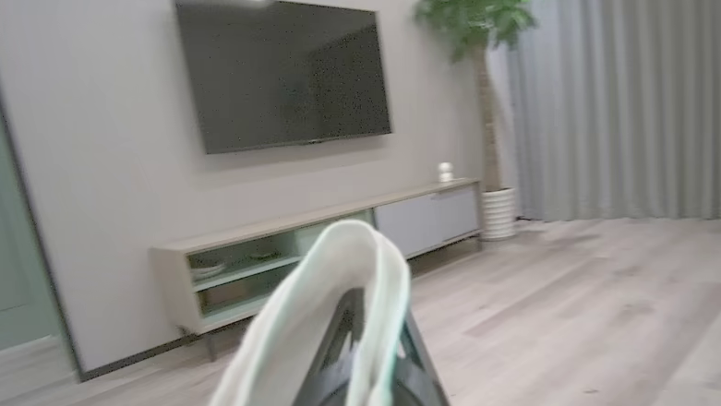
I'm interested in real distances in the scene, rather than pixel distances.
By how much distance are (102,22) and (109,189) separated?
69.3cm

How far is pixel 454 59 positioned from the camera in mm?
3317

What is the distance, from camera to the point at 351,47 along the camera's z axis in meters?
2.711

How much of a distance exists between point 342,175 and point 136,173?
1.112 metres

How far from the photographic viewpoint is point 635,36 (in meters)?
3.084

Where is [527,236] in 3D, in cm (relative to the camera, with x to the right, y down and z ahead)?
(118.8, 24.1, 321.0)

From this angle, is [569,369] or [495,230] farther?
[495,230]

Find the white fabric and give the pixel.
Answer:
[294, 376]

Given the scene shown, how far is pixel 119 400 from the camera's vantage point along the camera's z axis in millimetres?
1641

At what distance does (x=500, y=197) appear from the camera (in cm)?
314.4

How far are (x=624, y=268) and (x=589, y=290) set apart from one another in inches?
14.42

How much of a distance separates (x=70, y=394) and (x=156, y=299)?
20.20 inches

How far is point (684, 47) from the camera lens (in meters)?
2.890

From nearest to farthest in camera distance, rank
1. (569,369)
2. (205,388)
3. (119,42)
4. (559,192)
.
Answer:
(569,369)
(205,388)
(119,42)
(559,192)

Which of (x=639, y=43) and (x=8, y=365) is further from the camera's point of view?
(x=639, y=43)

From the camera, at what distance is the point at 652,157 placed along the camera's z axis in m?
3.087

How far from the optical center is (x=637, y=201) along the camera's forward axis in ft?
10.417

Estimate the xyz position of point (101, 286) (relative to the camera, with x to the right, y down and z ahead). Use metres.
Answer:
(-1.118, 0.360, 1.943)
